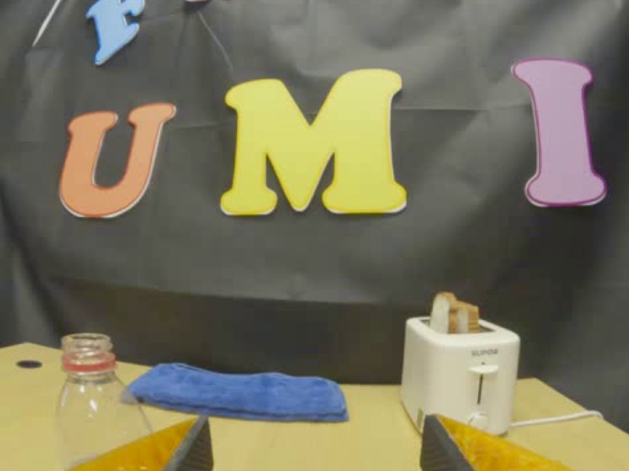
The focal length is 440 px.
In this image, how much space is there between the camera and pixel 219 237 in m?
0.813

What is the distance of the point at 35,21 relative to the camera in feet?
3.832

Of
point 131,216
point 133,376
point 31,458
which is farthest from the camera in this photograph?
point 131,216

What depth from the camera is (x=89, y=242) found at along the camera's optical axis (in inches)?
35.23

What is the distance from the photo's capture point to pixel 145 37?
102.2cm

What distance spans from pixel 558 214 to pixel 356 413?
48.1cm

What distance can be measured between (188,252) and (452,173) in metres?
0.526

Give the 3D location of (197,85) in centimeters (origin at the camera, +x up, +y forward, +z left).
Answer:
(40.1, 91.9, 27.5)

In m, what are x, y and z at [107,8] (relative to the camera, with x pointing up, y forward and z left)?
(0.869, 1.121, 0.700)

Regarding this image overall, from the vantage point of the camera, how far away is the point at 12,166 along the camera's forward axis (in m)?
1.020

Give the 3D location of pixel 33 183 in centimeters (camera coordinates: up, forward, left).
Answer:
(16.4, 98.5, 77.6)

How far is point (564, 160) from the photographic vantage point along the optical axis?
0.606m

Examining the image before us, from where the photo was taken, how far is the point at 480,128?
2.212 feet

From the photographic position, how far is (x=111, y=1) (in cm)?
112.4

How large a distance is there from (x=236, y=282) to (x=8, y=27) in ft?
4.582

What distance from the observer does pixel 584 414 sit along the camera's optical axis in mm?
479

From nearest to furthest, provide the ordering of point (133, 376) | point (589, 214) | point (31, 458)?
point (31, 458) < point (589, 214) < point (133, 376)

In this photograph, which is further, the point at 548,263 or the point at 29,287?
the point at 29,287

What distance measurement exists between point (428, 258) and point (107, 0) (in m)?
1.400

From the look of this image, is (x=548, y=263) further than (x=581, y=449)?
Yes

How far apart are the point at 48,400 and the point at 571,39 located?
1192 millimetres

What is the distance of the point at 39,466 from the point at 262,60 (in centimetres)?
93.5

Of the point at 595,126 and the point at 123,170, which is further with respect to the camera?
the point at 123,170
